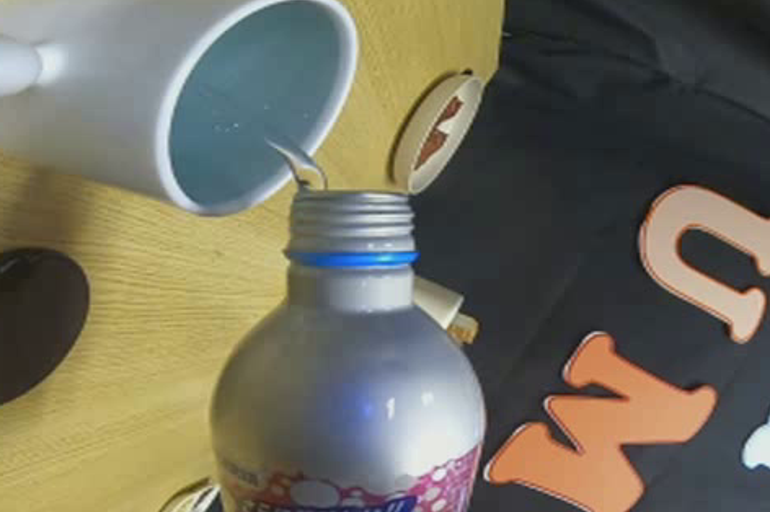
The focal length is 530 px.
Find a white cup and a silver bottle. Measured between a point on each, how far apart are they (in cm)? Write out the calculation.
White cup: at (154, 82), depth: about 8.3 cm
Silver bottle: at (349, 449), depth: about 9.9 cm
Offset across the image: about 8.7 cm
Depth offset = 9.9 - 8.3 = 1.6 cm
Straight-line distance = sqrt(offset across the image^2 + depth offset^2) = sqrt(8.7^2 + 1.6^2) = 8.8 cm
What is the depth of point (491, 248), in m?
0.669
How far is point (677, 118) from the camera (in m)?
0.590
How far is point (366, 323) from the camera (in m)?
0.105
